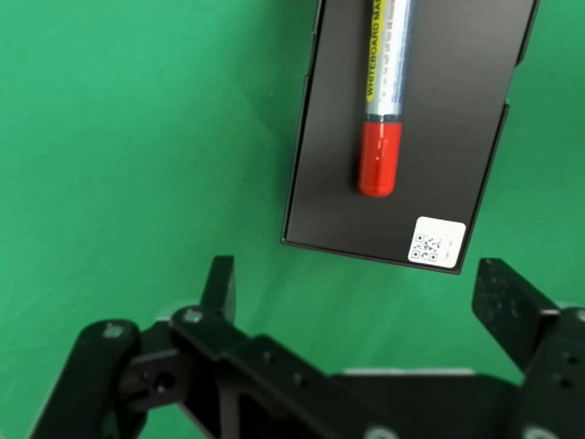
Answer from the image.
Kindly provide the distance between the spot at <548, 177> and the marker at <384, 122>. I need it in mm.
157 millimetres.
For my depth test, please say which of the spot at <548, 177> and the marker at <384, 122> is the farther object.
The spot at <548, 177>.
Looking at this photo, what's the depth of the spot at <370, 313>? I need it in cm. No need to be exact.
34 centimetres.
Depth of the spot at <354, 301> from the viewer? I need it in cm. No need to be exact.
34 centimetres.
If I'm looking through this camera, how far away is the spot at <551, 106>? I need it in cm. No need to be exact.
29 centimetres.
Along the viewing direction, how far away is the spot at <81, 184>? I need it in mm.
328 millimetres.
